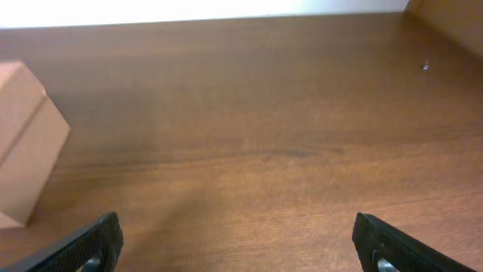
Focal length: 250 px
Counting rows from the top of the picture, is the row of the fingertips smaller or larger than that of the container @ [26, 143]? larger
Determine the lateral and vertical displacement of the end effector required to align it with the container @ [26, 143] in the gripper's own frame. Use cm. 21.7 centimetres to the left; 3.9 centimetres down
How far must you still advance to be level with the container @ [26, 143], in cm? 14.7 centimetres
